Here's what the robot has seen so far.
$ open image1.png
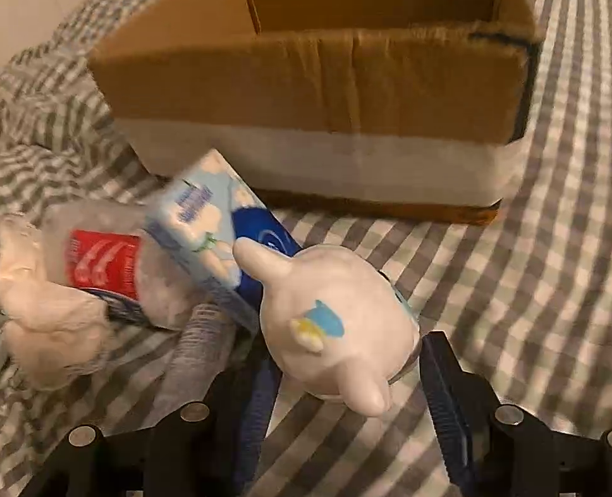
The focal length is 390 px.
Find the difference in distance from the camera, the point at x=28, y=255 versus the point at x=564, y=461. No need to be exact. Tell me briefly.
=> 4 in.
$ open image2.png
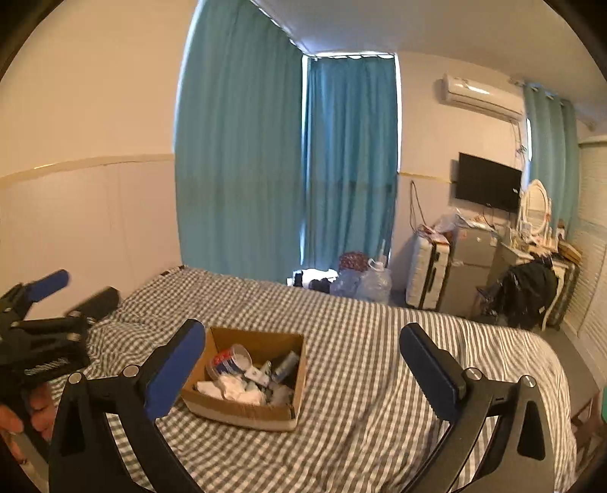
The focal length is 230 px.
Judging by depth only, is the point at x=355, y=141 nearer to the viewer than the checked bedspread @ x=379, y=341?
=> No
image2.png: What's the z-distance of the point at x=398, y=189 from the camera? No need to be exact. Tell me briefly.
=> Roughly 78 in.
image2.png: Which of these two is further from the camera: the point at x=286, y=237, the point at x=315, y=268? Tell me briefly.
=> The point at x=315, y=268 is further.
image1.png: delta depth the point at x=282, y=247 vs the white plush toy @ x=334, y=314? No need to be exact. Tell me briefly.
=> 4 in behind.
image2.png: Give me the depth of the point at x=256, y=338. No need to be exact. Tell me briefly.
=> Roughly 19 in.
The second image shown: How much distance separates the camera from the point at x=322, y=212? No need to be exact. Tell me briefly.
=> Somewhere near 92 in.
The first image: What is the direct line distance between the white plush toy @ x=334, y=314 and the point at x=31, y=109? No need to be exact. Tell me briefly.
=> Roughly 15 in.
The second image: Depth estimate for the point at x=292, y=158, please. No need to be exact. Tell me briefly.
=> Approximately 77 in.
